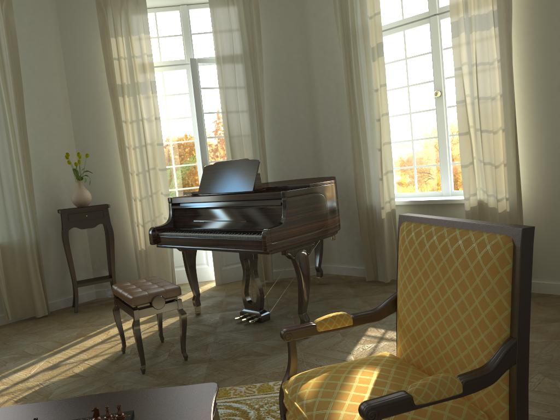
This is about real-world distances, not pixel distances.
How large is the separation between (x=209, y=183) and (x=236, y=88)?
1.65 m

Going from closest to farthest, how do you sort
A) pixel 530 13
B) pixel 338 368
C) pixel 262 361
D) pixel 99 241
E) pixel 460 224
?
pixel 460 224 < pixel 338 368 < pixel 262 361 < pixel 530 13 < pixel 99 241

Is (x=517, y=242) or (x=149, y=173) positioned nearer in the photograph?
(x=517, y=242)

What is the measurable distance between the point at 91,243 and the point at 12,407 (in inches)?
158

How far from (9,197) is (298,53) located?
138 inches

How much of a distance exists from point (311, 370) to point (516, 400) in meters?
0.70

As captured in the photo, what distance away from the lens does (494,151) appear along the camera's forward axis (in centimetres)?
419

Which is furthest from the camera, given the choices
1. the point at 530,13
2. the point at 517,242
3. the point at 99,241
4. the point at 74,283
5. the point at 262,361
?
the point at 99,241

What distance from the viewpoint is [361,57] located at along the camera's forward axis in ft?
16.4

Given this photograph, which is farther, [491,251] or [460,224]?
[460,224]

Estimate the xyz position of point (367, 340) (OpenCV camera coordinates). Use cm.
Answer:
(64, 97, 357)

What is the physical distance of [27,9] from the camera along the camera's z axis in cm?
529

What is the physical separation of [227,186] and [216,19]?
2.34 metres

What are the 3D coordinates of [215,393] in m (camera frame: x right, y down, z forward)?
(-0.25, 0.71, 1.87)

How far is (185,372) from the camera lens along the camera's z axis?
3.33 m

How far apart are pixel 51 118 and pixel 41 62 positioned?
2.04 ft

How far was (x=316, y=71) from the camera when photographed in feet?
18.4

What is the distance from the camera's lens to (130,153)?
551 cm

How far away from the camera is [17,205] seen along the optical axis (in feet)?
16.4

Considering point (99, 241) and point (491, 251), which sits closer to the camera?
point (491, 251)

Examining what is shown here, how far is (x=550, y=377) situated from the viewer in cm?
275

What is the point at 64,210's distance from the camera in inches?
203

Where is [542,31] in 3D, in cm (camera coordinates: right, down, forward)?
(217, -148, 402)
